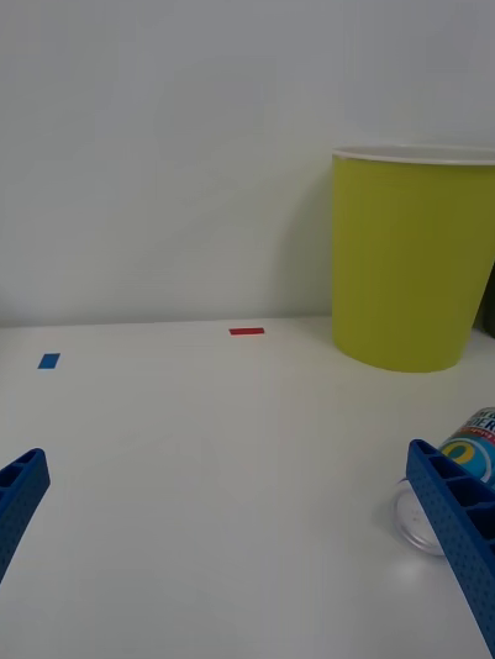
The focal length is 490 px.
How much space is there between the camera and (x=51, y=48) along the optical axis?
1.682 ft

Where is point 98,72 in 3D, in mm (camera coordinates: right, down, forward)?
(-167, -288, 529)

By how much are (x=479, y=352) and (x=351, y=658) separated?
44.2 centimetres

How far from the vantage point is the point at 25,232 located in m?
0.594

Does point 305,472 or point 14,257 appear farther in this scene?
point 14,257

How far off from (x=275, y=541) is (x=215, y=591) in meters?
0.055

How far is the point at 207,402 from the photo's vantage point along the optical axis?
0.485 m

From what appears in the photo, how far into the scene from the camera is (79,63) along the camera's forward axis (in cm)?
52.2

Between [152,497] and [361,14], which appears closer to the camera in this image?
[152,497]

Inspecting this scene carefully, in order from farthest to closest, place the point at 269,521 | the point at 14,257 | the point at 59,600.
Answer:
the point at 14,257 → the point at 269,521 → the point at 59,600

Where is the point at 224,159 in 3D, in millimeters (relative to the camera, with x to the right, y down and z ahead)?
(-29, -209, 591)

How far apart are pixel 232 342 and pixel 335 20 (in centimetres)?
39.3

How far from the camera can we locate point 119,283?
0.639m

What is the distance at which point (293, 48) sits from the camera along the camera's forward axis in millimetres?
549

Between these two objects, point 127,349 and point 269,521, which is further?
point 127,349

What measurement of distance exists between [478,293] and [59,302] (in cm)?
51.3

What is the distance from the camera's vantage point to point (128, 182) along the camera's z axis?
58.5cm

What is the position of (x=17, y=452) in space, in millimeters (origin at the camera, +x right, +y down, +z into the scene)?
(-193, 103, 402)

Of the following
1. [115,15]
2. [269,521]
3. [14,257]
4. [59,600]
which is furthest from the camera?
[14,257]

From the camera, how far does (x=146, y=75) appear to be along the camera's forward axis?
1.765 ft

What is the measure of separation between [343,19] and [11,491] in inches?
23.77

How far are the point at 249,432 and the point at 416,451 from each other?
31.9 centimetres

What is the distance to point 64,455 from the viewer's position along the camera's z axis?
0.402m
